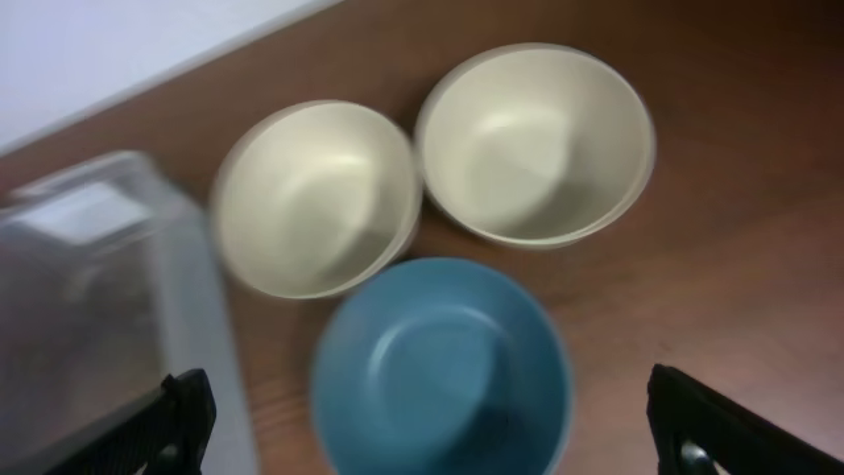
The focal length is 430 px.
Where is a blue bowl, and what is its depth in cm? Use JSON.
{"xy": [441, 376], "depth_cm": 33.4}
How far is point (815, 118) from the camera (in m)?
0.35
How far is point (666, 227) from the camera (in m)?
0.34
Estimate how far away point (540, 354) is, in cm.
29.1
